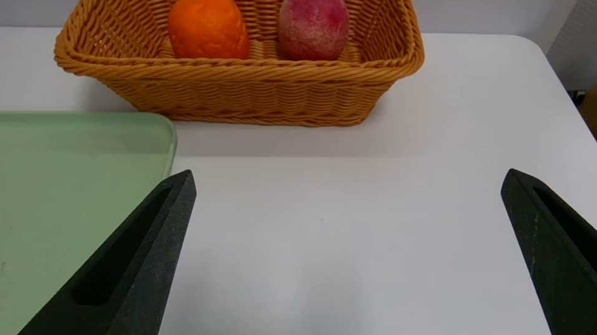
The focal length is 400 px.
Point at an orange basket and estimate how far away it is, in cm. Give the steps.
Pixel: (266, 90)
Endpoints: (54, 50), (423, 50)
Size in the image = 423 - 54 = 369 px
True size ≈ 29.0 cm
Distance = focal length × true size / size in the image = 400 × 29.0 / 369 = 31.4 cm
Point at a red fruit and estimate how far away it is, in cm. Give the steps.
Pixel: (313, 12)
Endpoints: (279, 18), (348, 18)
Size in the image = 348 - 279 = 69 px
True size ≈ 6.8 cm
Distance = focal length × true size / size in the image = 400 × 6.8 / 69 = 39.4 cm
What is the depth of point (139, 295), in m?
0.083
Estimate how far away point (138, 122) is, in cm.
37.8
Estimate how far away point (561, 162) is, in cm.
38.1
